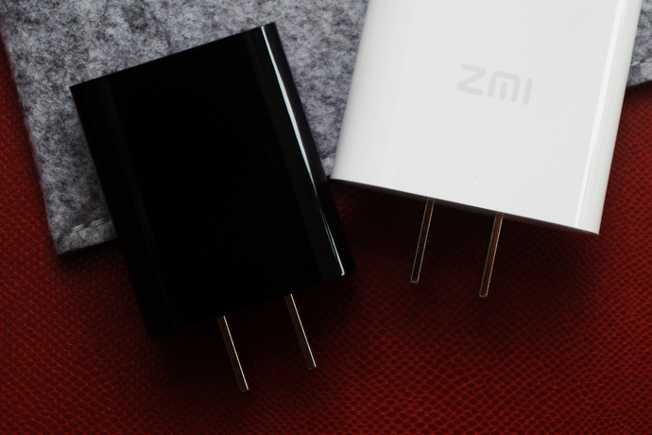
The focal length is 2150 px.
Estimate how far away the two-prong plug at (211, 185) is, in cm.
38.9
